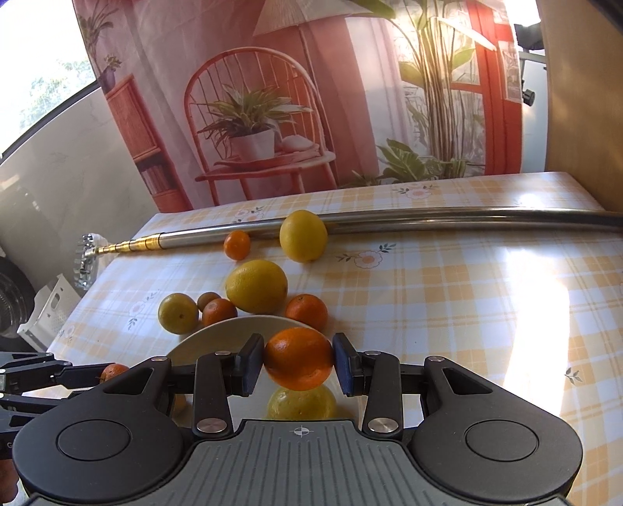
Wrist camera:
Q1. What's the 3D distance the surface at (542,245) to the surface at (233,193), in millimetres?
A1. 850 mm

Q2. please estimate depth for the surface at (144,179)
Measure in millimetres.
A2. 950 mm

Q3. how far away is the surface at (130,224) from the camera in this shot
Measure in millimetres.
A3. 1215 mm

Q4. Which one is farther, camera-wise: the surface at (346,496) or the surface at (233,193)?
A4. the surface at (233,193)

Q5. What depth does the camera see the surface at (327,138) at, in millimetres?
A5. 692 mm

